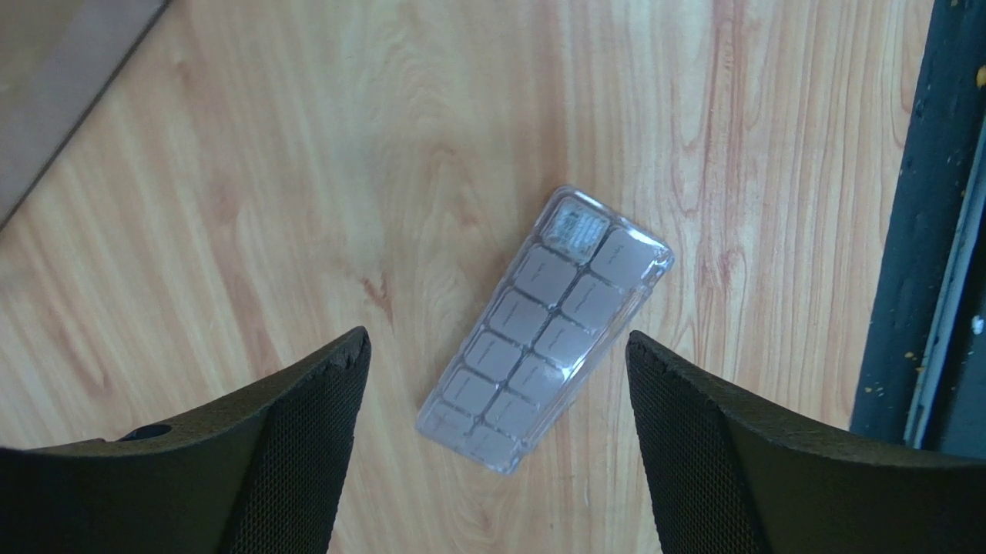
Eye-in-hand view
**Question:** Measured horizontally, which is nearer the left border of the photo: the grey-brown gridded palette at (544, 328) or the black rail at (925, 220)?
**Answer:** the grey-brown gridded palette

**Question:** Cutting away the image from the top down, is the black rail at (925, 220) gone before the grey-brown gridded palette at (544, 328)?
**Answer:** yes

**Question:** If the arm is centered on the grey-brown gridded palette at (544, 328) and needs to be centered on the black rail at (925, 220), does it move left or right in the camera view?
**Answer:** right

